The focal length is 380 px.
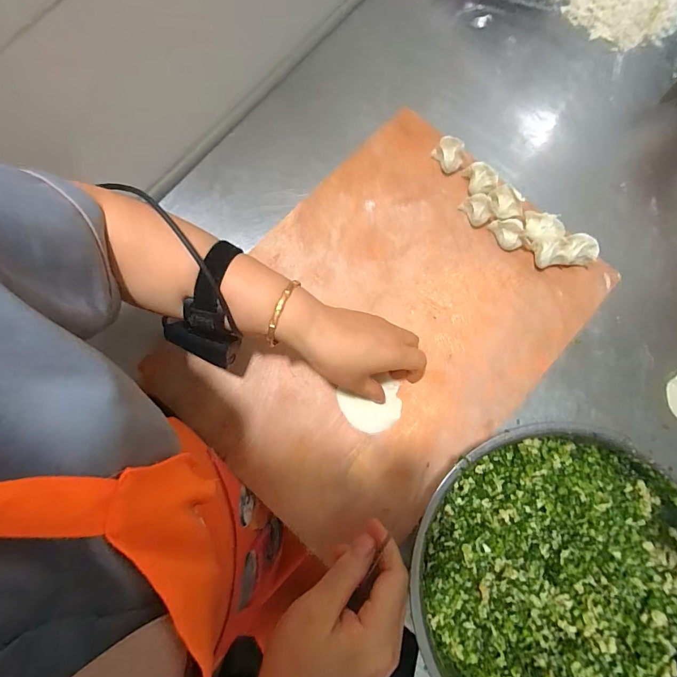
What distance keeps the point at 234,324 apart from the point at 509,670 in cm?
41.1

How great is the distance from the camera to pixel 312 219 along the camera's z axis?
48.1 cm

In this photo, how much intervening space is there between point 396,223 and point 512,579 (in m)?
0.41

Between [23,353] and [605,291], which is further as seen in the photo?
[605,291]

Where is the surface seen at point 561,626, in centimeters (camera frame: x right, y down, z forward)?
(21.2, 27.3, 34.6)

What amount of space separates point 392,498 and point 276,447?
140mm

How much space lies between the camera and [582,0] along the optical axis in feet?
1.78

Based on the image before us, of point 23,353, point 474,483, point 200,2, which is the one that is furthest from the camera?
point 200,2

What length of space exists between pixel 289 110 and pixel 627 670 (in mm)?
730

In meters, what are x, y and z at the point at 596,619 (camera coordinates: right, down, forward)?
(0.255, 0.276, 0.358)

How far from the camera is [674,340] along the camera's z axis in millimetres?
461

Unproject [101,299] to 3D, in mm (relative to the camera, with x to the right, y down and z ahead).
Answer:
(-177, -29, 295)

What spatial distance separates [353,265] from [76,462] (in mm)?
342

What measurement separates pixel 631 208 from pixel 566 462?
36.3 cm

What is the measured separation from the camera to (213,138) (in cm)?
52.2

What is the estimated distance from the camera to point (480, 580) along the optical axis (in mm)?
354

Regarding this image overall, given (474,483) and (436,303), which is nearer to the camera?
(474,483)

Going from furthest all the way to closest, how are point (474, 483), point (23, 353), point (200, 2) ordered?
point (200, 2), point (474, 483), point (23, 353)

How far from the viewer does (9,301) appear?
17.5 cm

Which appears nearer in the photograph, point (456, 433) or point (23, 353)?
point (23, 353)

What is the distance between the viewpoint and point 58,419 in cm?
20.0

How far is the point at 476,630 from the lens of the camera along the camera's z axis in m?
0.35

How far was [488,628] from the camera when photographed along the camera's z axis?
0.36 meters
